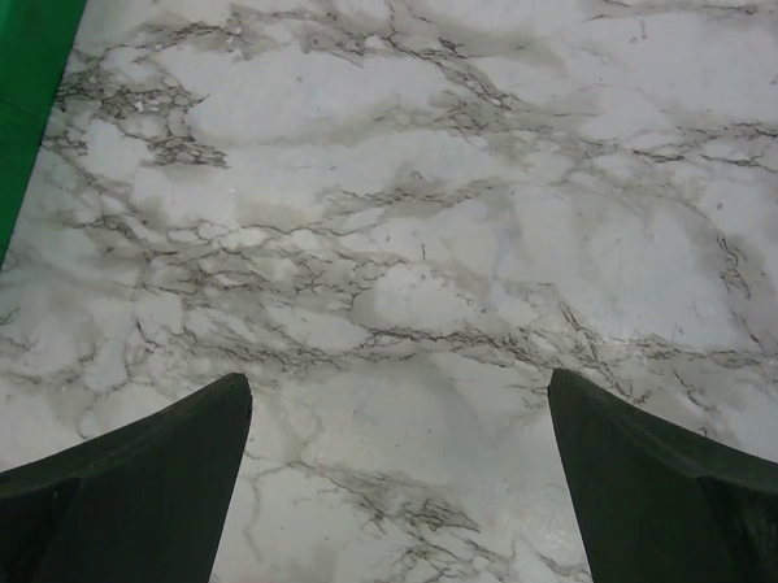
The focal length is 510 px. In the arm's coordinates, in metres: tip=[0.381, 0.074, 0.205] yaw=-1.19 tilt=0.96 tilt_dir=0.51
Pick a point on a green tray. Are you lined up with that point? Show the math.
Green tray: at (39, 29)
Where the gripper would land if lowered vertically: (460, 367)
Error right in the picture ≈ -0.299 m
Error up in the picture ≈ 0.247 m
Picture right, in the arm's axes = (cos(yaw), sin(yaw)) = (cos(-1.19), sin(-1.19)) = (0.372, -0.928)
Picture up, in the arm's axes = (-sin(yaw), cos(yaw)) = (0.928, 0.372)
Move = error right · picture right + error up · picture up = -0.299 · (0.372, -0.928) + 0.247 · (0.928, 0.372) = (0.118, 0.369) m
New position = tip + move = (0.381, 0.074) + (0.118, 0.369) = (0.499, 0.443) m
Length of the move = √(0.118² + 0.369²) = 0.387 m
Lined up (within 0.02 m)? 0.387 ≥ 0.02, so no
